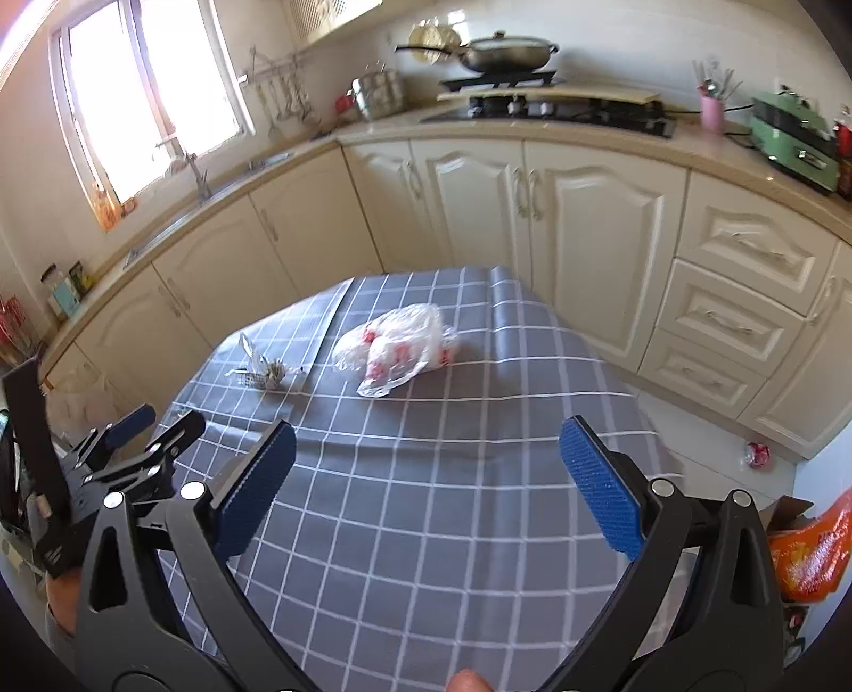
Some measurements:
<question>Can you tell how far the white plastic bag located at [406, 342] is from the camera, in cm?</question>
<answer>27.4 cm</answer>
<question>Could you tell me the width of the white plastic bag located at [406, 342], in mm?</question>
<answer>96 mm</answer>
